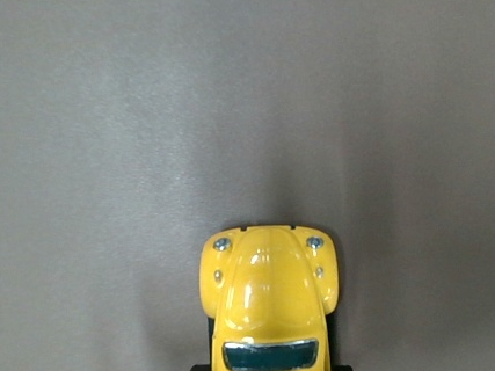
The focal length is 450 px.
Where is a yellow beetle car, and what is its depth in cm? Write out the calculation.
Position in the image: (268, 277)
Opposite edges: (211, 359), (329, 359)
Size in pixels = 329 − 211 = 118 px
True size ≈ 3.8 cm
Depth = focal length × true size / size in pixels = 450 × 3.8 / 118 = 14.5 cm
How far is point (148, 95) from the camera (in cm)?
16.7
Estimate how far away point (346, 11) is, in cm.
16.8
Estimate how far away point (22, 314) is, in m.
0.171
